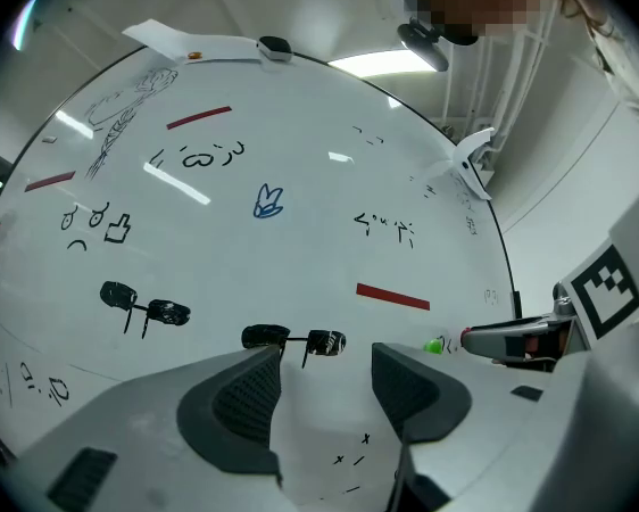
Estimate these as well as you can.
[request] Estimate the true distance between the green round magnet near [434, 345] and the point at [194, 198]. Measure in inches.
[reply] roughly 10.8 inches
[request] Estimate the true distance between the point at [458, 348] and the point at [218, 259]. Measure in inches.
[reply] roughly 11.9 inches
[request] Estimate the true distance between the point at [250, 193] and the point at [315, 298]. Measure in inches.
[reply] roughly 4.2 inches
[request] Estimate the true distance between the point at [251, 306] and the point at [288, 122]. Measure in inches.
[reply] roughly 8.7 inches
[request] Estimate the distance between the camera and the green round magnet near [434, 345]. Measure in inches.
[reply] roughly 6.0 inches
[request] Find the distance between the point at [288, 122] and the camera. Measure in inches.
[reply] roughly 7.4 inches
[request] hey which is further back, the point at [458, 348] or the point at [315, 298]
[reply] the point at [458, 348]
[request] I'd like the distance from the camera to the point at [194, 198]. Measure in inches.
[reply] roughly 4.8 inches
